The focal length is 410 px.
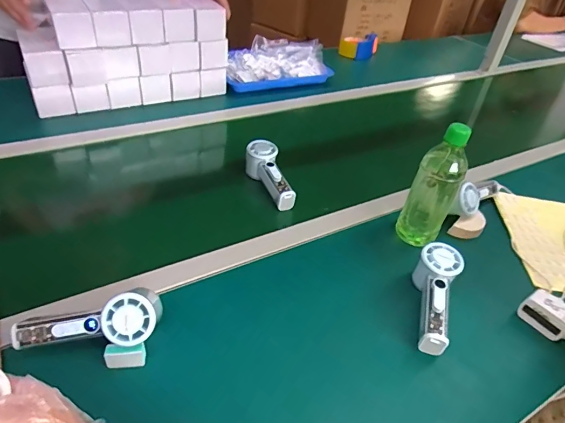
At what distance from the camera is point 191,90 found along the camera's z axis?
0.967 metres

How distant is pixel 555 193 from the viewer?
2.656 ft

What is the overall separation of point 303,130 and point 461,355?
775 mm

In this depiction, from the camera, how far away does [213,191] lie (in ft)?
2.705

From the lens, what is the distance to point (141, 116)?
931 mm

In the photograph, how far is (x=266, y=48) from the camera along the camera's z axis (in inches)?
44.27

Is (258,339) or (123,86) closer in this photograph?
(258,339)

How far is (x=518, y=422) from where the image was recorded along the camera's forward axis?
0.454 m

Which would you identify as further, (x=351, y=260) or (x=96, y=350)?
(x=351, y=260)

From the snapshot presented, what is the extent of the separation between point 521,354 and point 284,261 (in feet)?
1.105

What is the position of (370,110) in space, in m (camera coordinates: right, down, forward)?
(0.256, -0.295, 1.189)

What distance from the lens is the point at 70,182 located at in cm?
95.7

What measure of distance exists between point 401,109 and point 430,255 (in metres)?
0.774

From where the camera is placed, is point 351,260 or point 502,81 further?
point 502,81

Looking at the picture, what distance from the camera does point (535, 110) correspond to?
1870 millimetres

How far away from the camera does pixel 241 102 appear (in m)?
1.037

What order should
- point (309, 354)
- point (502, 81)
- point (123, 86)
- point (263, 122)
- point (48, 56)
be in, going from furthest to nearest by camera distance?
point (502, 81)
point (263, 122)
point (123, 86)
point (48, 56)
point (309, 354)

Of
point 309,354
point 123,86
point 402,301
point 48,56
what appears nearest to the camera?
point 309,354

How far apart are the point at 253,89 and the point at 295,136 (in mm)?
185

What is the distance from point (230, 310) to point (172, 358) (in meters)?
0.096

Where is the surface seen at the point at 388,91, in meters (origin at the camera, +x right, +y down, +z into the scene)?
(0.314, -0.354, 1.202)

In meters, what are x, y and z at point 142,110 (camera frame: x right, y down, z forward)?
(-0.318, -0.230, 0.924)

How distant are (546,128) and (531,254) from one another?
1.584 meters
